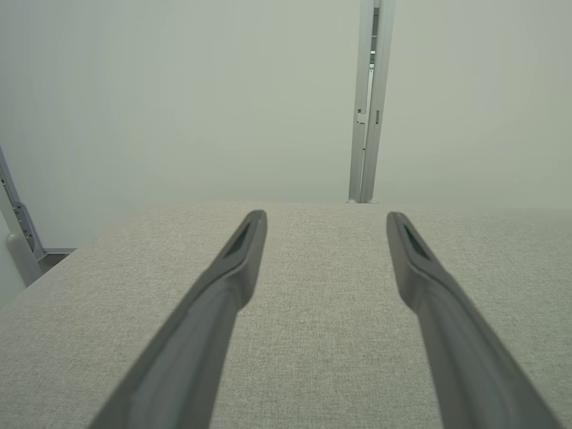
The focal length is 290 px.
[INFO] lens-to-pixel (x=360, y=242) distance: 39 cm
[INFO] pixel (x=295, y=139) z-depth: 80 cm
[INFO] less depth (pixel (x=164, y=190) vs pixel (x=430, y=92)): Pixel (x=430, y=92)
[INFO] camera depth of pixel (x=472, y=143): 76 cm
